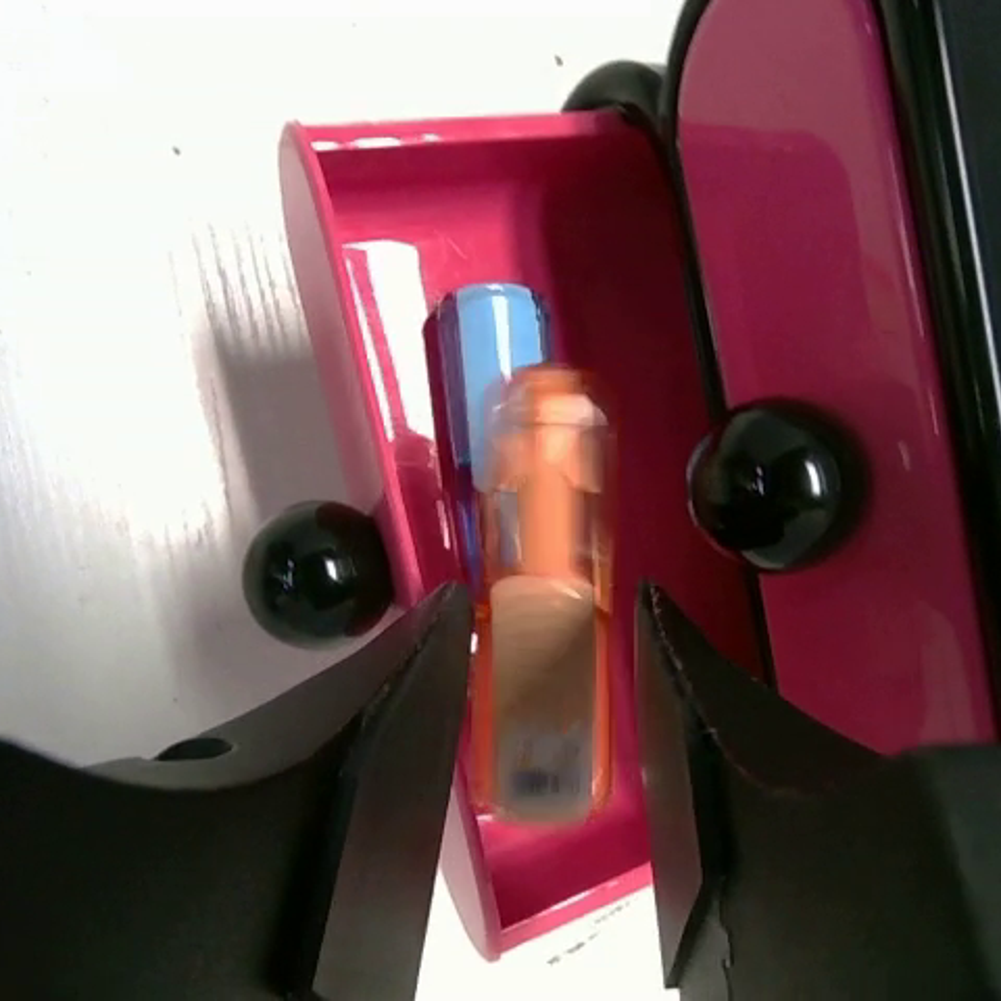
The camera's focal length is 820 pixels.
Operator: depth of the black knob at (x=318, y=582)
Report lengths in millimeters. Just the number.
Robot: 155
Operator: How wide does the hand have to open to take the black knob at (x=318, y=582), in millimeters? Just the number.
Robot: 28
